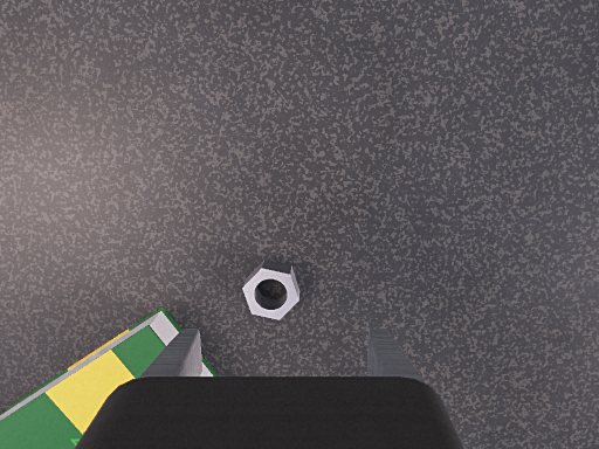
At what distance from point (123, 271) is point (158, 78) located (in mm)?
103

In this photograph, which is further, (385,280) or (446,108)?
(385,280)

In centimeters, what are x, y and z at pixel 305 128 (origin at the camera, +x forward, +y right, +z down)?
(22.7, 0.3, -4.8)

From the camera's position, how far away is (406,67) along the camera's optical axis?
219 millimetres

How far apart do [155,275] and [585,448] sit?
0.264 meters

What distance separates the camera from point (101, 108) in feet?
0.749

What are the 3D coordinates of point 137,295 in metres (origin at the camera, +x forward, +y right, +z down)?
(0.252, -0.088, 0.039)

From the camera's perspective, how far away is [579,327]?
24.8 cm

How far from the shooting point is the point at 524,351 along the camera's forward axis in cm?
25.3

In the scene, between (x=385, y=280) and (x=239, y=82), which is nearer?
(x=239, y=82)

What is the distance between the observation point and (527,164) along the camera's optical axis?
0.228 meters

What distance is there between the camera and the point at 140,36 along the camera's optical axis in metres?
0.219

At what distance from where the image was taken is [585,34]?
8.38 inches

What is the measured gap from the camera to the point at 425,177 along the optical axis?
23.1 centimetres

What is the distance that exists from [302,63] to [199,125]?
0.192ft

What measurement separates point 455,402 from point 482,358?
0.101ft

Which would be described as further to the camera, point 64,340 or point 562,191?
point 64,340
